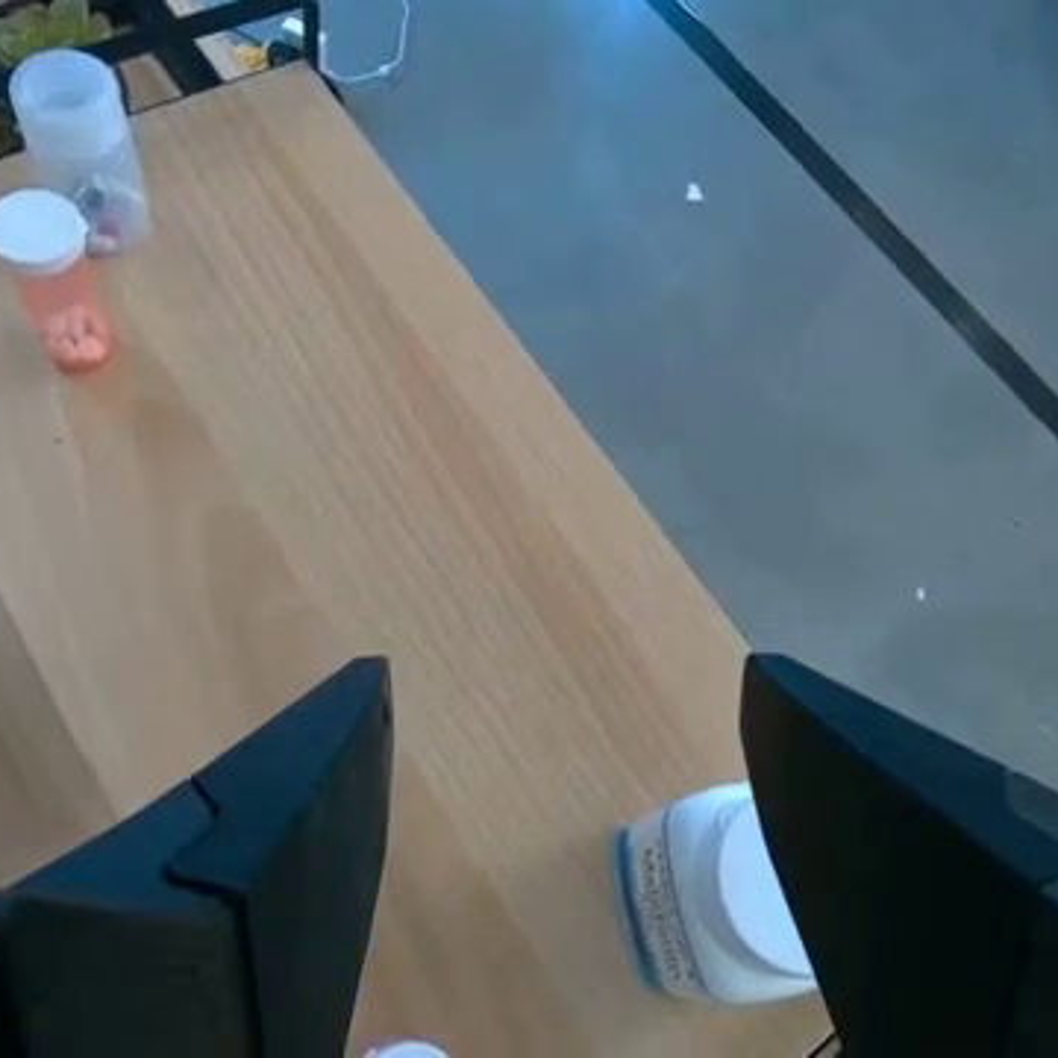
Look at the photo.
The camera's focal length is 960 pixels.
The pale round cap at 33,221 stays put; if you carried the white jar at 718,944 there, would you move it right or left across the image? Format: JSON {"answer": "left"}
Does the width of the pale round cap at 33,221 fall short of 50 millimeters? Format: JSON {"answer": true}
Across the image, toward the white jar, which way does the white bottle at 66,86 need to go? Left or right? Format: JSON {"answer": "right"}
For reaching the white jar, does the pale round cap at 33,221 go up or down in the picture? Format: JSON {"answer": "down"}
